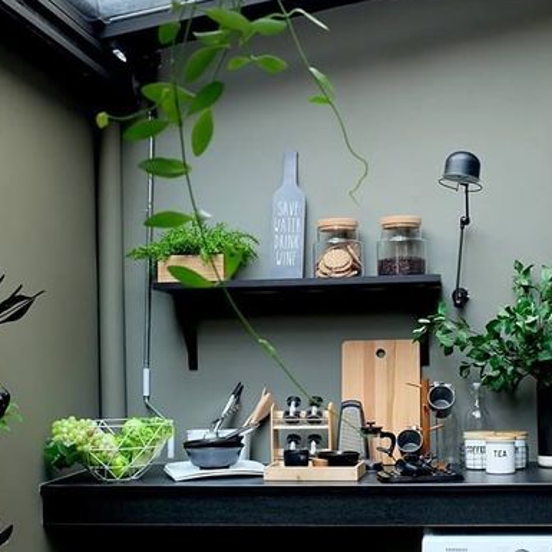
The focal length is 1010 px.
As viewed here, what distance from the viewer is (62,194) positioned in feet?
11.5

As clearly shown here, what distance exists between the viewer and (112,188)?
150 inches

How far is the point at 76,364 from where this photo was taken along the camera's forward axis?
3.54 m

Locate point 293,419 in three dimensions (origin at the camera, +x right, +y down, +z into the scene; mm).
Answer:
(59, 490, 3446)

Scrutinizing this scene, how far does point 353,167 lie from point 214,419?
41.2 inches

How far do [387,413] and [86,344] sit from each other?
3.61 ft

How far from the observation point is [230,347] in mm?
3716

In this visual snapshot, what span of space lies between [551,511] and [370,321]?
97cm

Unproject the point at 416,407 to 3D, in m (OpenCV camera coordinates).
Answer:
(0.49, 0.46, 3.49)

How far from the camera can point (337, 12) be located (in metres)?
3.72

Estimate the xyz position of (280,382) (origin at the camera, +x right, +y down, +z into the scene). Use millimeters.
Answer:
(16, 389, 3707)

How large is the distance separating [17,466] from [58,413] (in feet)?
1.11

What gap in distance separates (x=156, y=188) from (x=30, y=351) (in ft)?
3.06

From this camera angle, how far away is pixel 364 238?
3.64 metres

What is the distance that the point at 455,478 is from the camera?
3109 mm

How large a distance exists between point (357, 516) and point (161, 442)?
700 millimetres

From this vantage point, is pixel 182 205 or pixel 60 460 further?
pixel 182 205

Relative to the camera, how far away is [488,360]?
3.28m

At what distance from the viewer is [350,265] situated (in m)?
3.44

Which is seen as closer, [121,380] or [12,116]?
[12,116]
